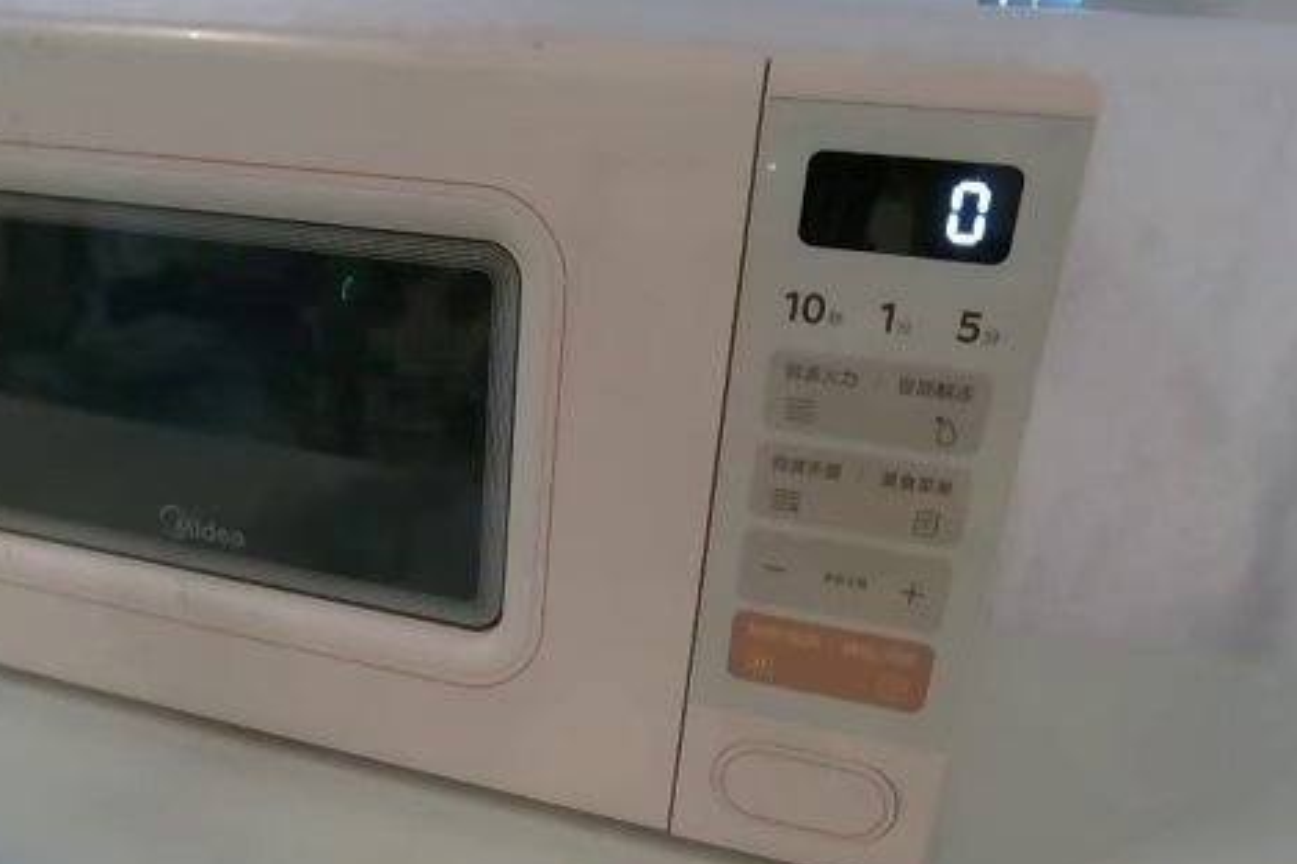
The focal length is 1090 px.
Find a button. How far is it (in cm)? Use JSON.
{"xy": [809, 788], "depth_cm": 33.6}
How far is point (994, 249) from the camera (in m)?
0.269
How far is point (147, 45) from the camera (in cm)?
31.6
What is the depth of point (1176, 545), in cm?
60.5
